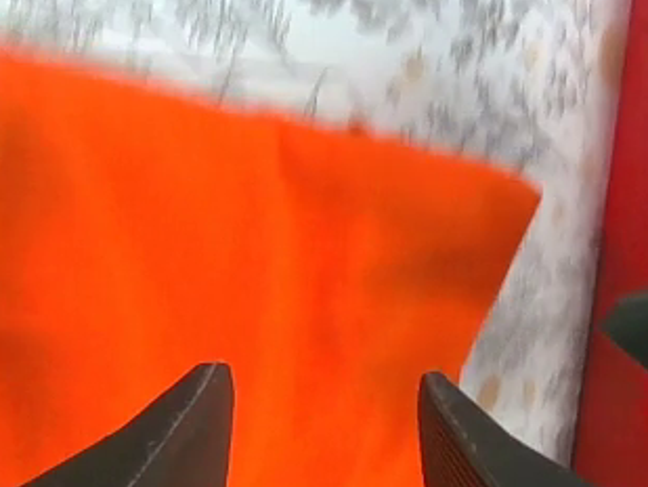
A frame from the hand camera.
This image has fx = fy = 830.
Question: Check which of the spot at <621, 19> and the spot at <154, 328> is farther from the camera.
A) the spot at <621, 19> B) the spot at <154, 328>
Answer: A

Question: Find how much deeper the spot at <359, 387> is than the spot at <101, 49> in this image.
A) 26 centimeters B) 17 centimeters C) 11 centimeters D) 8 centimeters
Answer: D

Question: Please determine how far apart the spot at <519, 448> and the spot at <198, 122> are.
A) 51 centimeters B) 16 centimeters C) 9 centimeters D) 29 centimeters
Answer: B

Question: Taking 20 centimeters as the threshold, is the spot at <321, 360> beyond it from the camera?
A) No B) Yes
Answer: B

